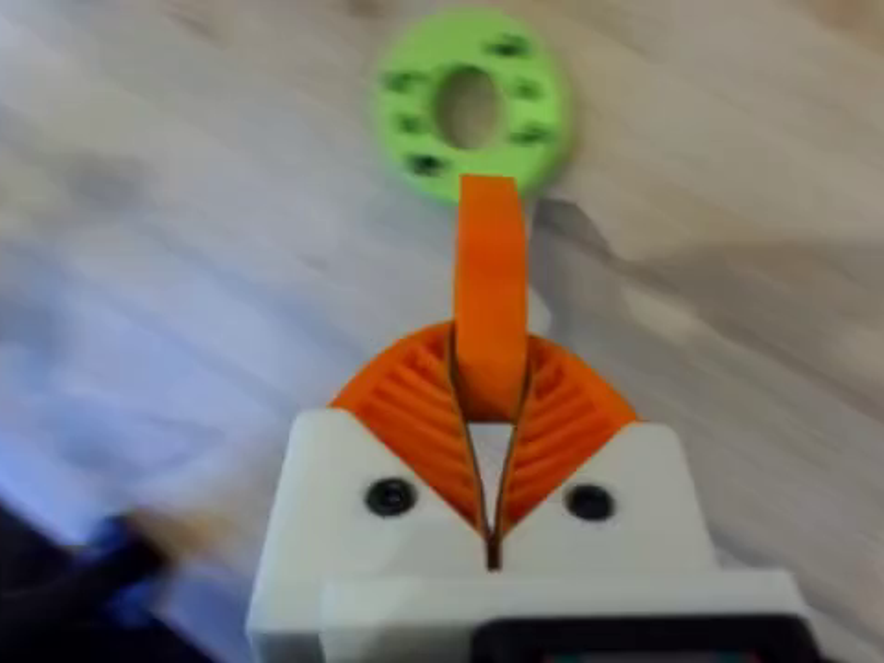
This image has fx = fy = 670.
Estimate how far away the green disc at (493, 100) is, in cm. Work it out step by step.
Real size ≈ 8.9 cm
Edge pixels: (375, 113), (568, 93)
Size in pixels = sqrt((568 - 375)^2 + (113 - 93)^2) = 194 px
Depth = focal length * real size / size in pixels = 670 * 8.9 / 194 = 30.7 cm
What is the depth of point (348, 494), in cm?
14.1
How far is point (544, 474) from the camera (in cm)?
15.6
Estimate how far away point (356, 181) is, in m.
0.341
